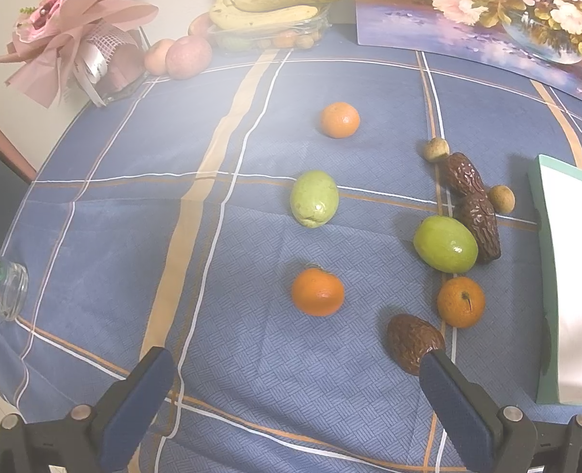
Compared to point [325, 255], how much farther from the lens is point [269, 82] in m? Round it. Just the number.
0.12
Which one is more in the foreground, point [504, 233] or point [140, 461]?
point [140, 461]
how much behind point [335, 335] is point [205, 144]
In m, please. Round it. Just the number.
0.11
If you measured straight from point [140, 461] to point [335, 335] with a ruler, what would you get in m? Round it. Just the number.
0.19
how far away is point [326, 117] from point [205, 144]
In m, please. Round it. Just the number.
0.14
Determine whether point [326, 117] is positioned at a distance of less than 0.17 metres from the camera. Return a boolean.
false
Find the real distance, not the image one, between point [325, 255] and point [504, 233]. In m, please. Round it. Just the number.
0.16
